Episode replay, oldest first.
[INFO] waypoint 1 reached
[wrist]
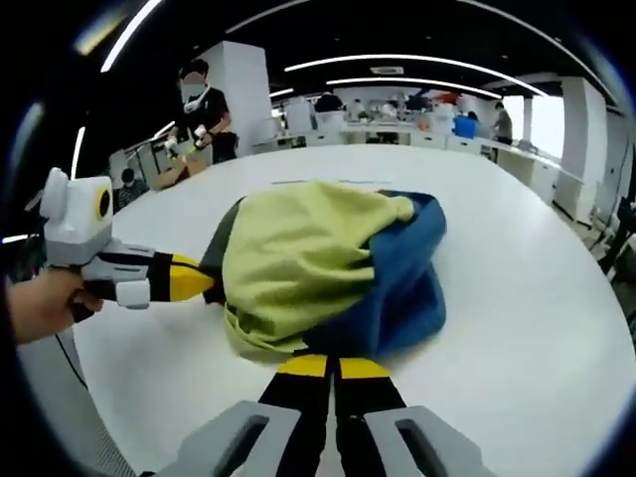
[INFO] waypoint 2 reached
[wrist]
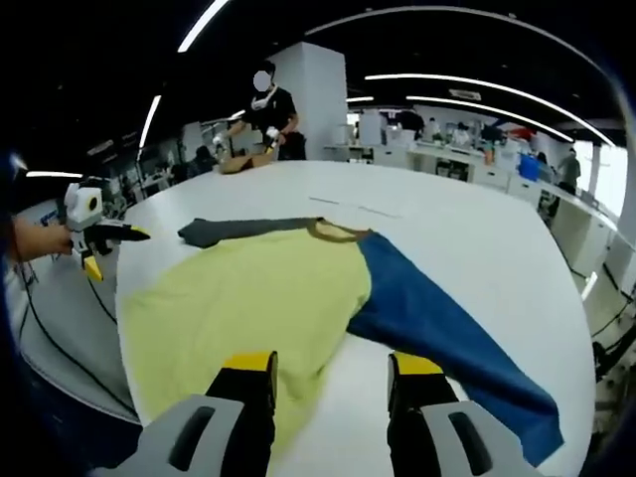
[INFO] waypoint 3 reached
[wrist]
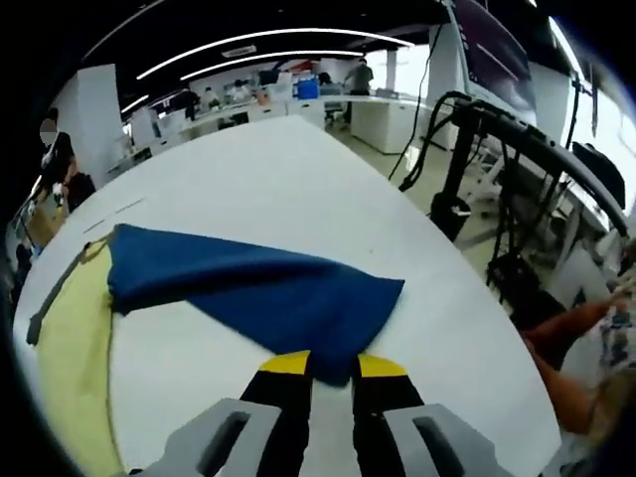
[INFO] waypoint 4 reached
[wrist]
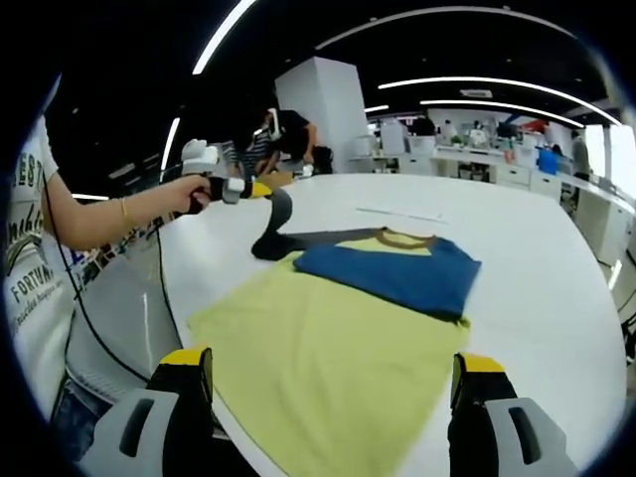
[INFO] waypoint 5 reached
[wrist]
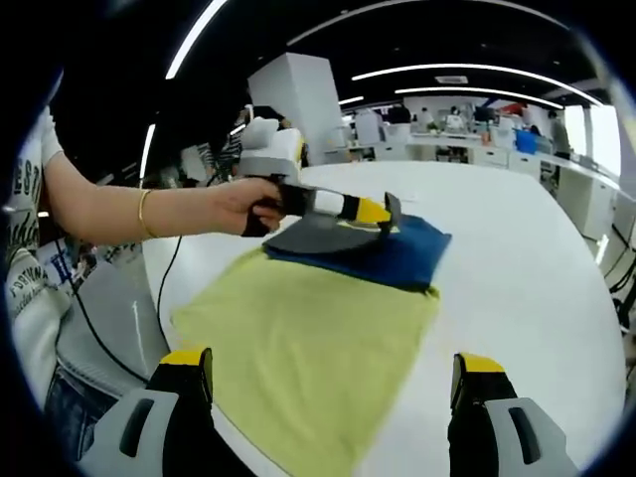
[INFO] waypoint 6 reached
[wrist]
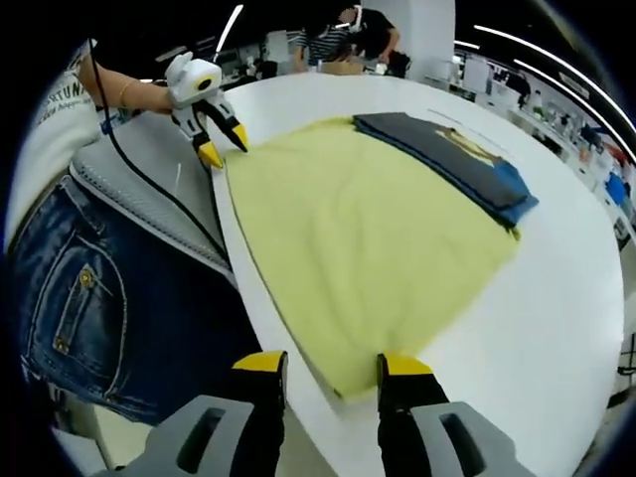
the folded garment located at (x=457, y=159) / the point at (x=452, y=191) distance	3.4 in.
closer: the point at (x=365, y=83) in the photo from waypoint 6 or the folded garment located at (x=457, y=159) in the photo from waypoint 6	The folded garment located at (x=457, y=159) in the photo from waypoint 6.
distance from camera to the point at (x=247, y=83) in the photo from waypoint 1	80.2 in.
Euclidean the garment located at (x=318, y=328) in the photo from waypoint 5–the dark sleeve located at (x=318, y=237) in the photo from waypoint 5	8.3 in.
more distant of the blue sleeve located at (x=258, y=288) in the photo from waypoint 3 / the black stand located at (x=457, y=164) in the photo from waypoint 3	The black stand.
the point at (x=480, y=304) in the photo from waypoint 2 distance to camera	8.9 in.
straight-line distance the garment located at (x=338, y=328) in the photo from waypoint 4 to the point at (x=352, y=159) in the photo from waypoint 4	119.2 in.
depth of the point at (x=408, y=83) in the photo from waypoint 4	143.4 in.
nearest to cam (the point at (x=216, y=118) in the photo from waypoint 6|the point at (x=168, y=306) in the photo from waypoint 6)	The point at (x=168, y=306) in the photo from waypoint 6.
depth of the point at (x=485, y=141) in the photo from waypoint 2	148.1 in.
